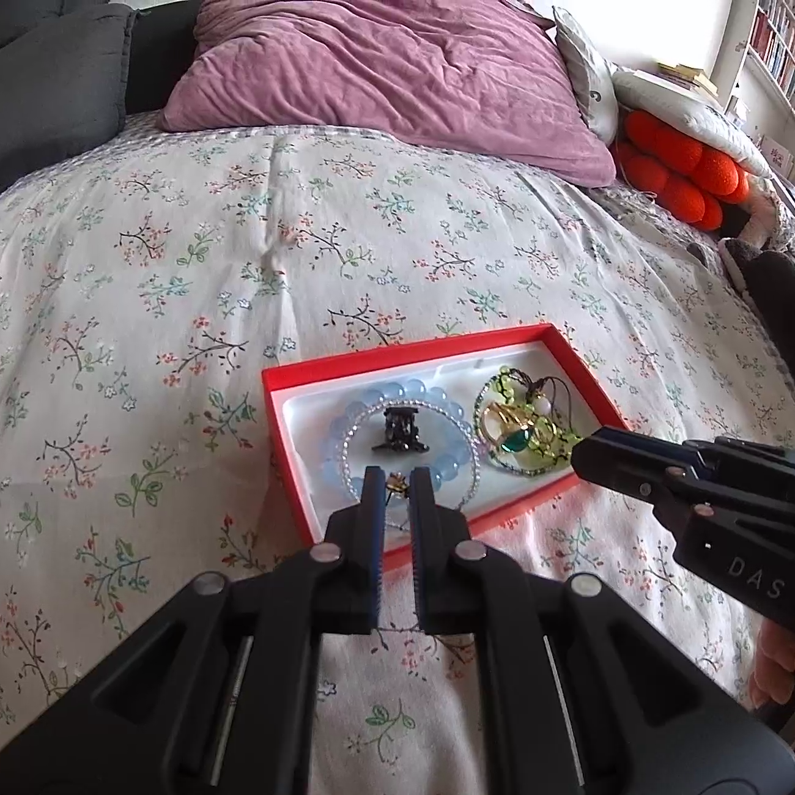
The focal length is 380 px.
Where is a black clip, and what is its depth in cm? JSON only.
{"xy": [402, 432], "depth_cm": 16.2}
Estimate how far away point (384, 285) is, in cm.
28.6
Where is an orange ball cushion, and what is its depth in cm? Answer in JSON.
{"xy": [684, 166], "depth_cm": 55.7}
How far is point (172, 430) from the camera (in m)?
0.180
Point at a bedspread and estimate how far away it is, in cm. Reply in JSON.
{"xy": [167, 306], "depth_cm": 22.6}
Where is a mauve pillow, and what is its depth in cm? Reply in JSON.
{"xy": [387, 74], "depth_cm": 43.1}
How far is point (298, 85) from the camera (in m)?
0.396
